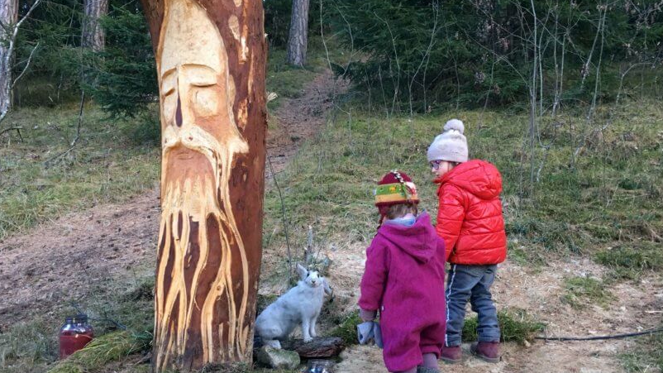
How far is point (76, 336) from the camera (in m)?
4.398
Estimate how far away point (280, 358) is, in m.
4.223
